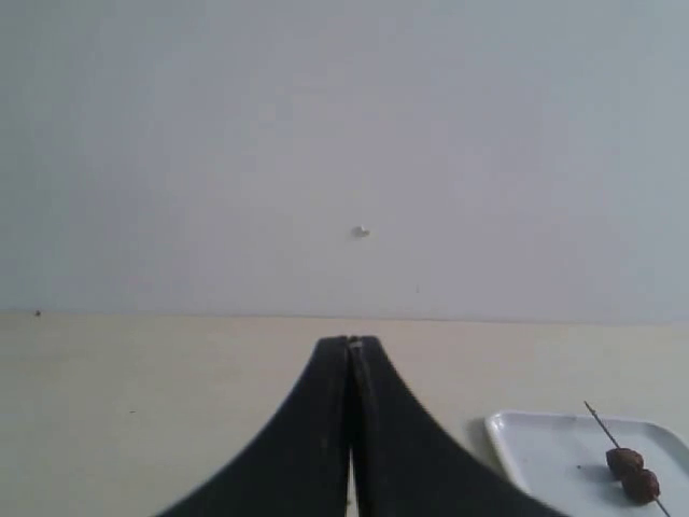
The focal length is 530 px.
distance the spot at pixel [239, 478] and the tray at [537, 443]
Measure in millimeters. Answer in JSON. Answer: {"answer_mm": 503}
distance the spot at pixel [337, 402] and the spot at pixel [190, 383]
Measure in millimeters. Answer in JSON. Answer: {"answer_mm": 492}
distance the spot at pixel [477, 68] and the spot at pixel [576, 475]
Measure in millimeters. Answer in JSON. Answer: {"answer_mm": 446}
